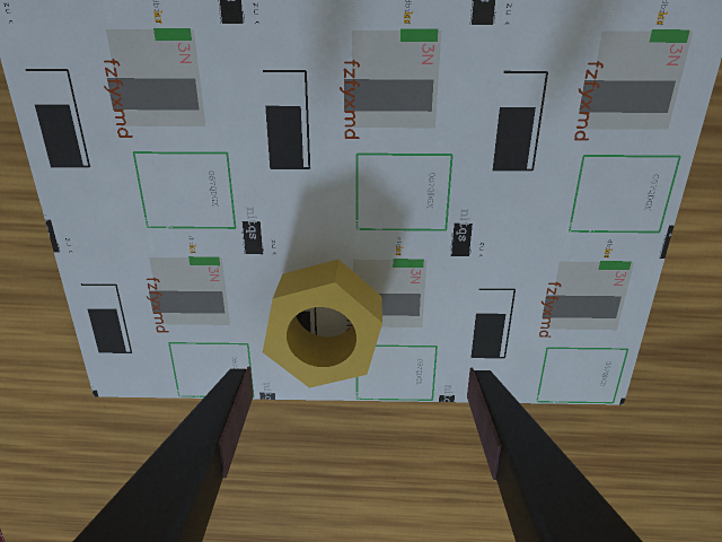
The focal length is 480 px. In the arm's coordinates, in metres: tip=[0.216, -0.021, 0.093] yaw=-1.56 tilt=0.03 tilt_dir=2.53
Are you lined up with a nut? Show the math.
Nut: pixel (317, 350)
Where the gripper would land: (361, 332)
Error right in the image ≈ -0.016 m
Error up in the image ≈ -0.015 m
Image right, in the arm's axes = (cos(yaw), sin(yaw)) = (cos(-1.56), sin(-1.56)) = (0.011, -1.000)
Image up, in the arm's axes = (-sin(yaw), cos(yaw)) = (1.000, 0.011)
Move = error right × image right + error up × image up = -0.016 × (0.011, -1.000) + (-0.015) × (1.000, 0.011) = (-0.015, 0.016) m
New position = tip + move = (0.216, -0.021) + (-0.015, 0.016) = (0.201, -0.005) m
Length of the move = √((-0.015)² + 0.016²) = 0.022 m
Lined up (within 0.02 m)? 0.022 ≥ 0.02, so no
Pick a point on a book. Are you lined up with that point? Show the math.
Book: pixel (368, 165)
Where the gripper would land: (361, 332)
Error right in the image ≈ 0.002 m
Error up in the image ≈ 0.053 m
Image right, in the arm's axes = (cos(yaw), sin(yaw)) = (cos(-1.56), sin(-1.56)) = (0.011, -1.000)
Image up, in the arm's axes = (-sin(yaw), cos(yaw)) = (1.000, 0.011)
Move = error right × image right + error up × image up = 0.002 × (0.011, -1.000) + 0.053 × (1.000, 0.011) = (0.053, -0.001) m
New position = tip + move = (0.216, -0.021) + (0.053, -0.001) = (0.269, -0.022) m
Length of the move = √(0.053² + (-0.001)²) = 0.053 m
Lined up (within 0.02 m)? 0.053 ≥ 0.02, so no
